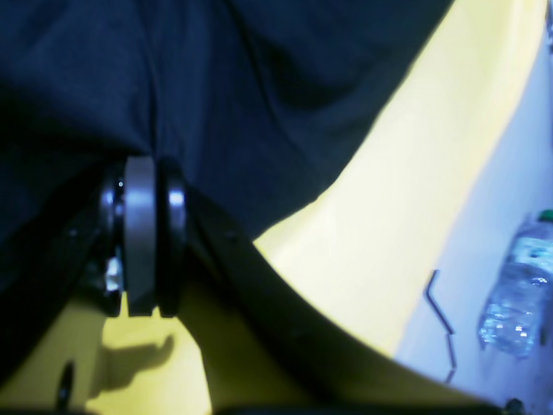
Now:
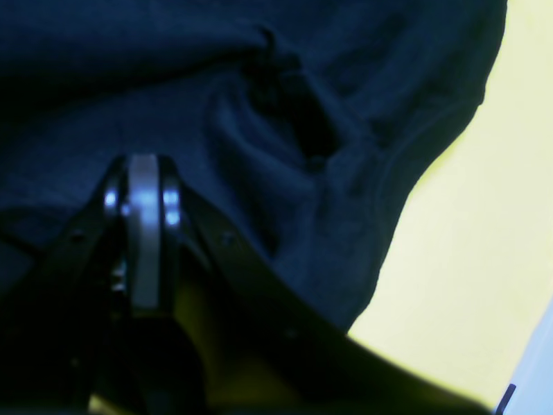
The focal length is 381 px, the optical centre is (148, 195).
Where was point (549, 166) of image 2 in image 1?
[468, 101]
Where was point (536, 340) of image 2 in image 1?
[449, 232]
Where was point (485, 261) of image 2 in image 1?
[429, 169]
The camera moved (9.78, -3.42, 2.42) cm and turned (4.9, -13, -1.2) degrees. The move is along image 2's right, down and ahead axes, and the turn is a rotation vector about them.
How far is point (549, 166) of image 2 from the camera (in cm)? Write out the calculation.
Match in image 1: (468, 101)
Lens distortion: too large to triangulate
Depth: about 26.2 cm
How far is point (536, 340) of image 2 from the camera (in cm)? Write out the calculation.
Match in image 1: (449, 232)
Lens distortion: too large to triangulate
Depth: about 28.5 cm
